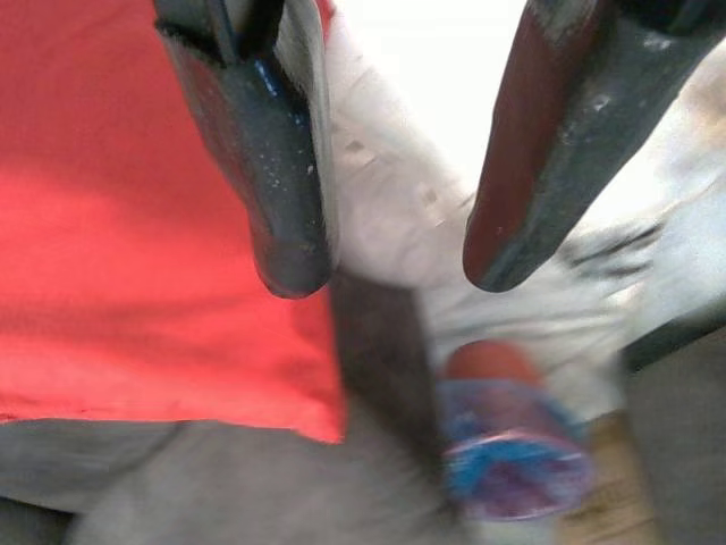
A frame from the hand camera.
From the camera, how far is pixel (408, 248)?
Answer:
Looks like 0.565 meters.
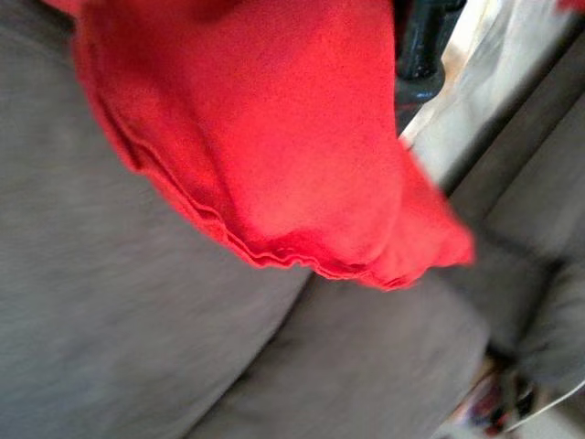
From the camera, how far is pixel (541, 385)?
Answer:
Looks like 0.941 meters.
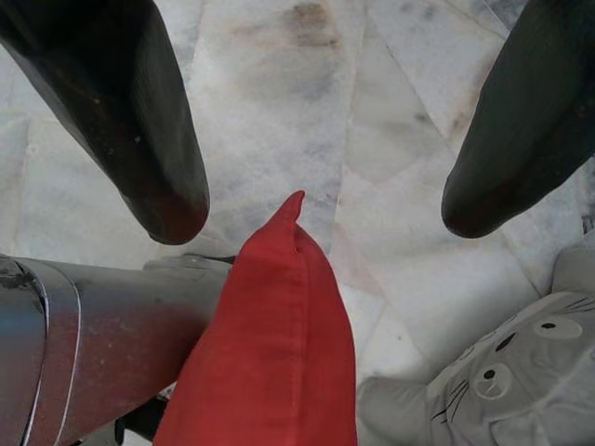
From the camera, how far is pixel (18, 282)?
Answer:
Looks like 0.140 meters.
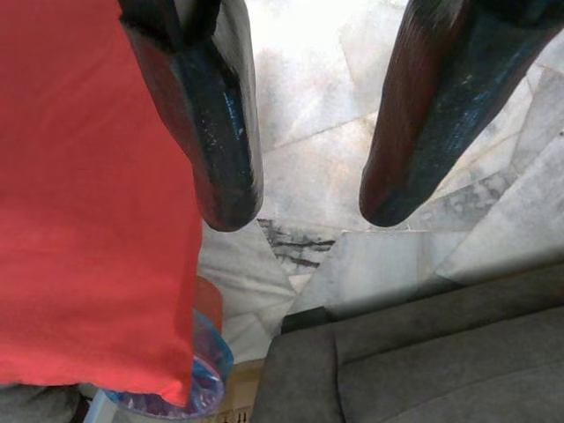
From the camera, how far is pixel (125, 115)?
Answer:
Looks like 0.373 meters.
